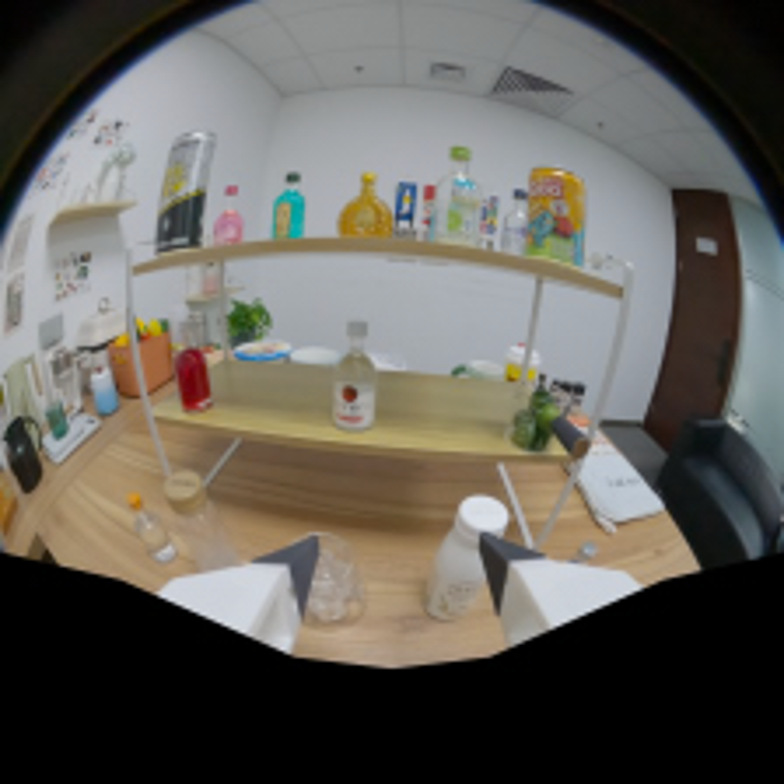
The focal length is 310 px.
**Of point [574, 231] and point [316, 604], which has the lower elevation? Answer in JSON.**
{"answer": "point [316, 604]"}

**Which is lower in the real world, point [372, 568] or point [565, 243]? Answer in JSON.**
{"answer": "point [372, 568]"}

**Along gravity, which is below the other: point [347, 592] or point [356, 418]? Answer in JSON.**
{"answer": "point [347, 592]"}

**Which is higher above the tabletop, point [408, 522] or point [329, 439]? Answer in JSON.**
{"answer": "point [329, 439]"}

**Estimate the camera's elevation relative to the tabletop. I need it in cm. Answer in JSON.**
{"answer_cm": 31}

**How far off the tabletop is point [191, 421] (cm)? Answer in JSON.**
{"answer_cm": 16}

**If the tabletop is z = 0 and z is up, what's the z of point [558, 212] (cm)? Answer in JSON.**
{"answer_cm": 38}

